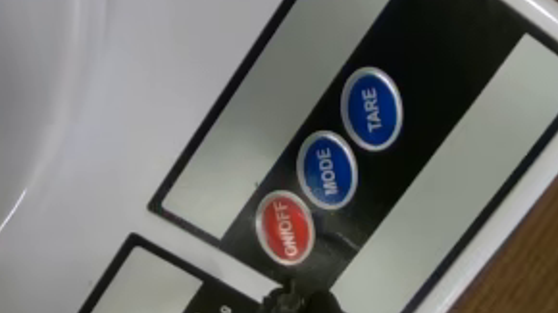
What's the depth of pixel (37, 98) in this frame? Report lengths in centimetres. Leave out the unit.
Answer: 10.5
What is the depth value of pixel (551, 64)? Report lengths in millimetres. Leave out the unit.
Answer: 110
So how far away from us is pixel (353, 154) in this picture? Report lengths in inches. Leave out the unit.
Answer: 4.6
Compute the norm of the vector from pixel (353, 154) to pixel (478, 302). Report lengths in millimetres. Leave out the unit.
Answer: 52
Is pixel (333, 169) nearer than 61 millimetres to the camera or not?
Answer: no
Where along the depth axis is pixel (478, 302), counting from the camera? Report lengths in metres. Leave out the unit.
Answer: 0.142
